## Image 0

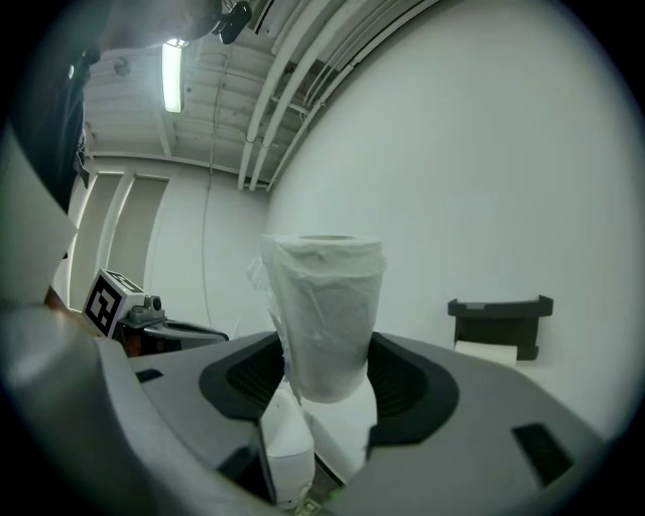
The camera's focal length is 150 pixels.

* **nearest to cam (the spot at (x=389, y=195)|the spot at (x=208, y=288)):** spot at (x=389, y=195)
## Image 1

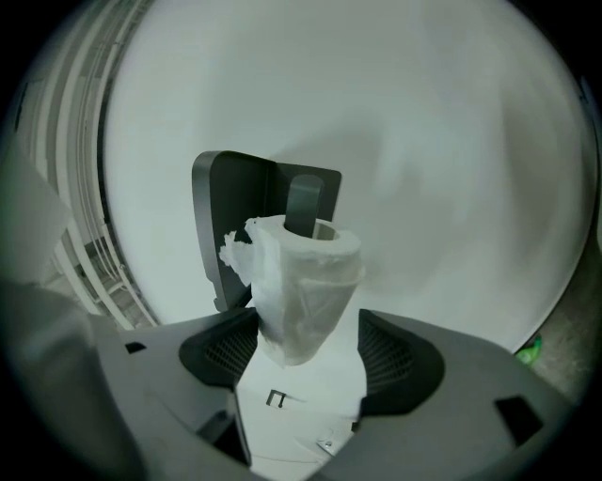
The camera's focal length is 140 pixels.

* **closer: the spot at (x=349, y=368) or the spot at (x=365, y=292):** spot at (x=365, y=292)
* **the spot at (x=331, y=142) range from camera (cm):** 13
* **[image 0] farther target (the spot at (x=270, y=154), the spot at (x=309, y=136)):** spot at (x=270, y=154)
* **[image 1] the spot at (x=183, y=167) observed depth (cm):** 20
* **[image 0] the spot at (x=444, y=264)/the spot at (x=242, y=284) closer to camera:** spot at (x=444, y=264)
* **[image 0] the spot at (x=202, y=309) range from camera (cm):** 157
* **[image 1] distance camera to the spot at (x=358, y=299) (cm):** 19
